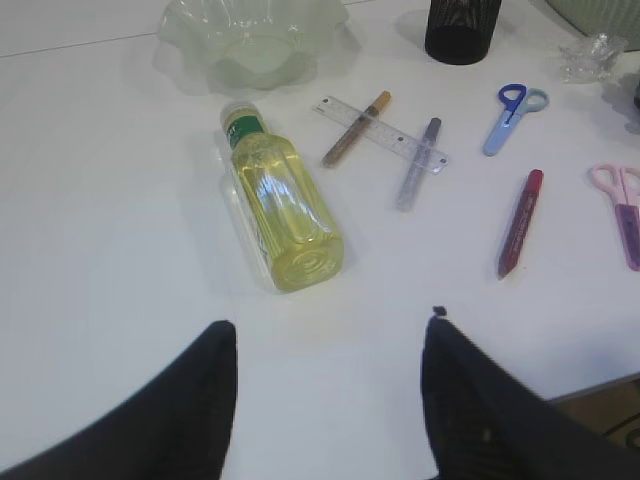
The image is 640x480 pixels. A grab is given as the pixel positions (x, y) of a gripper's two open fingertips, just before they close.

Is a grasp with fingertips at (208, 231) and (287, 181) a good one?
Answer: No

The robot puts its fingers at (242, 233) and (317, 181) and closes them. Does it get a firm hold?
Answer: Yes

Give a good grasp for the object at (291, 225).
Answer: [[226, 194], [310, 169]]

